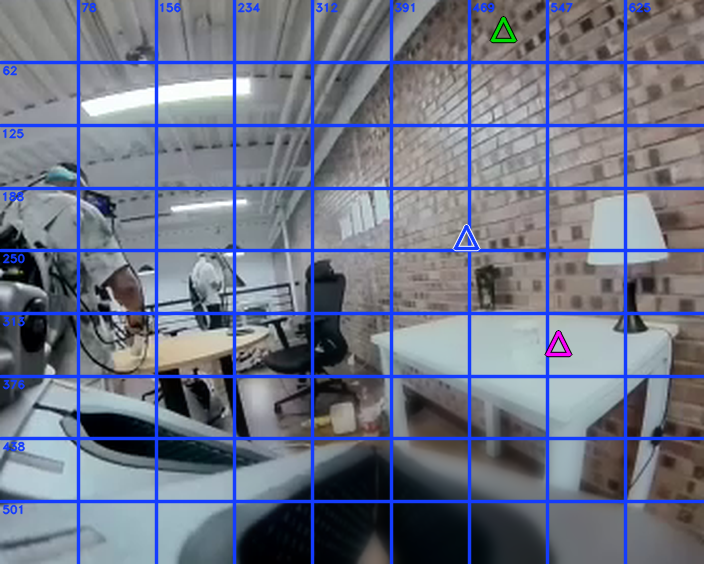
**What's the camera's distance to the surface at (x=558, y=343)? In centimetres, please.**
70.4

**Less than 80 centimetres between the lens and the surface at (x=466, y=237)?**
no

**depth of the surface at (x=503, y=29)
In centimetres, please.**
99.0

